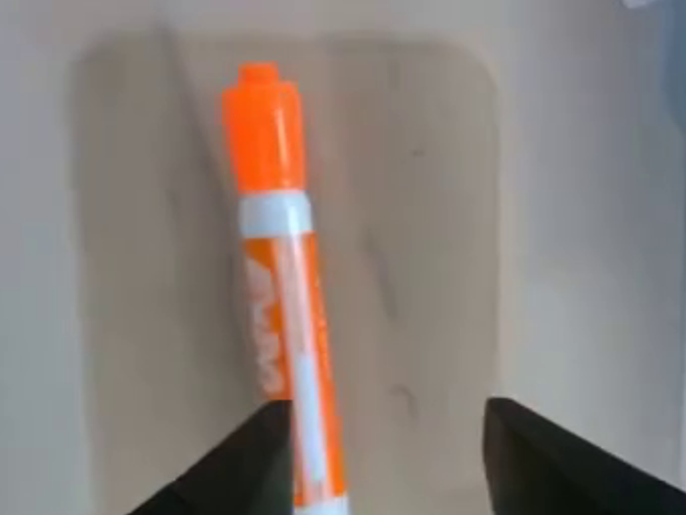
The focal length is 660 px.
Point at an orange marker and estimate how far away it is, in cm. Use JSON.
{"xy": [259, 104], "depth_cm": 14.8}
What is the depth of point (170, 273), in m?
0.164
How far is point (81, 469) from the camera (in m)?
0.166
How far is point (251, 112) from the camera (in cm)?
14.8
